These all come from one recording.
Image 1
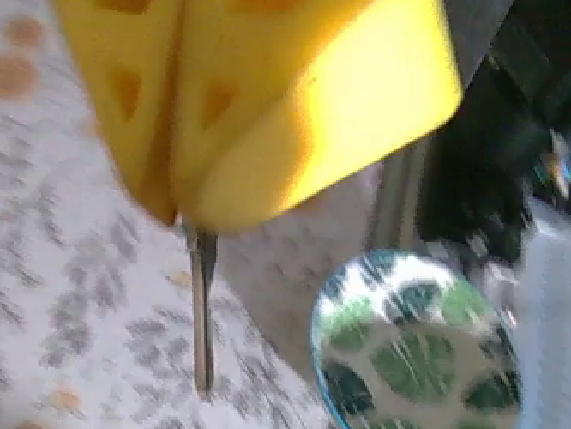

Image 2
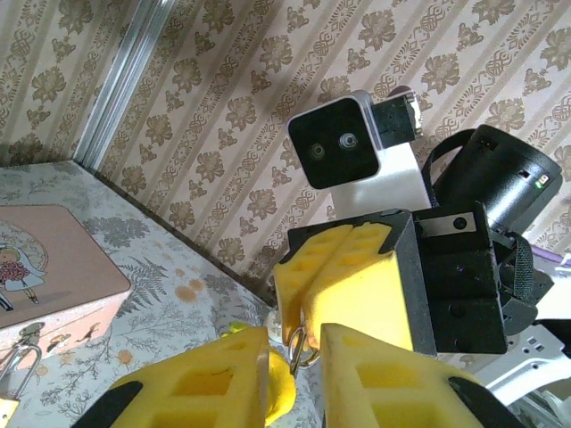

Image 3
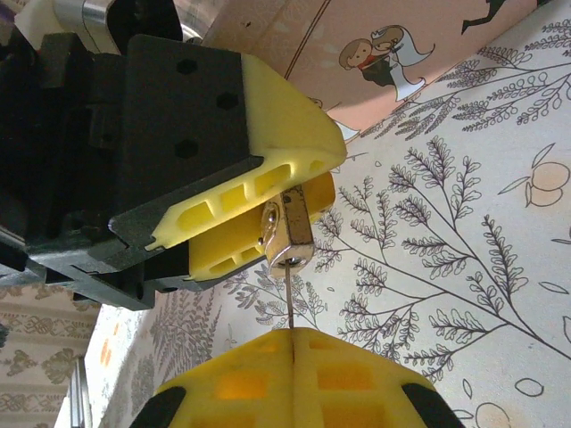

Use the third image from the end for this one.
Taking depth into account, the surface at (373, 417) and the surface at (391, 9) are 32.9 centimeters apart.
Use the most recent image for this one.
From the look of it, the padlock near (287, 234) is 9.9 centimeters from the camera.
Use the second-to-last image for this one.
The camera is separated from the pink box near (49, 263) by 39.4 centimeters.
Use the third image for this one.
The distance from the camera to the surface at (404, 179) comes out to 14.3 centimeters.
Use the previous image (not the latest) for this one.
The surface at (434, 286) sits 16.3 centimeters from the camera.
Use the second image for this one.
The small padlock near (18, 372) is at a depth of 36.4 centimeters.
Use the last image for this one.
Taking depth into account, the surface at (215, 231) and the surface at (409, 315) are 7.5 centimeters apart.
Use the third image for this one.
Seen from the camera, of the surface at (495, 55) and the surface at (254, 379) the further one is the surface at (495, 55).
